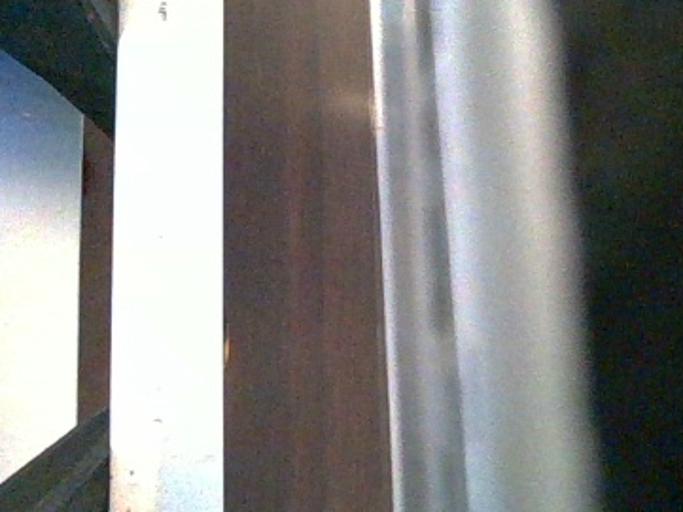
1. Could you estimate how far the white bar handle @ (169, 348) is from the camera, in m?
0.085 meters.
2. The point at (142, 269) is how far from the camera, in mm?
85 millimeters.
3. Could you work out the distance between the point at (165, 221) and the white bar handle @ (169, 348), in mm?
14 millimeters.
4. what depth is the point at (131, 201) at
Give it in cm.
8.5 centimeters.
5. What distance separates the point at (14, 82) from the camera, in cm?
10.5 centimeters.
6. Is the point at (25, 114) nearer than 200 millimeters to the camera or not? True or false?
True.
